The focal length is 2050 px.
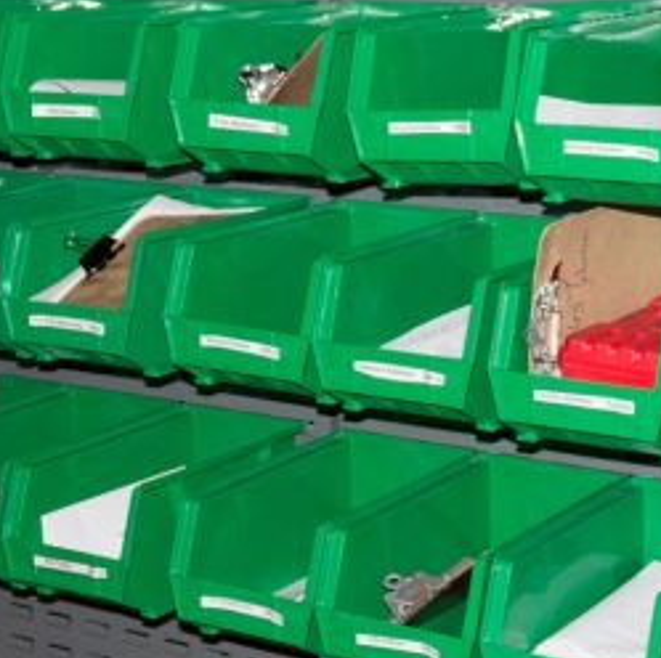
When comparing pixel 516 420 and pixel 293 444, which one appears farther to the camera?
pixel 293 444

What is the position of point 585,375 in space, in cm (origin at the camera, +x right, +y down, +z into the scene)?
(31, 6, 251)

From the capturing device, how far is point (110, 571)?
2.82 m

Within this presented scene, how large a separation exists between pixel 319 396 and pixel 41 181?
0.87 meters

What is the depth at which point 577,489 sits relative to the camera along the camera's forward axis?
2.89 metres

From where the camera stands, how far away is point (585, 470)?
2880 millimetres

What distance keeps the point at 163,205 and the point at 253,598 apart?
69 centimetres

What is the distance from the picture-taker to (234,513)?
285 cm

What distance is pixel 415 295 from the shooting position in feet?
9.16

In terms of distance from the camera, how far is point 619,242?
104 inches

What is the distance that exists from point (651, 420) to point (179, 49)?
0.87 metres

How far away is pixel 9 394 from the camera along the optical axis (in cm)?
348

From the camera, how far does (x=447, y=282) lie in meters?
2.86

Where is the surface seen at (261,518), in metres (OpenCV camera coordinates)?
(-0.10, 0.27, 2.90)

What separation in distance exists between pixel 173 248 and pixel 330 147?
0.27 metres

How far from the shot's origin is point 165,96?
111 inches

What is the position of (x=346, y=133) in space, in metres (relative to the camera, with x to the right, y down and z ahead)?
(0.02, -0.25, 2.67)

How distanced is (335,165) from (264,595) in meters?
0.57

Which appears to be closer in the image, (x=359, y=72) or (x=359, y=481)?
(x=359, y=72)

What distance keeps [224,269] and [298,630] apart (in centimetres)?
51

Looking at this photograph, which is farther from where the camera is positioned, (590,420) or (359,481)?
(359,481)
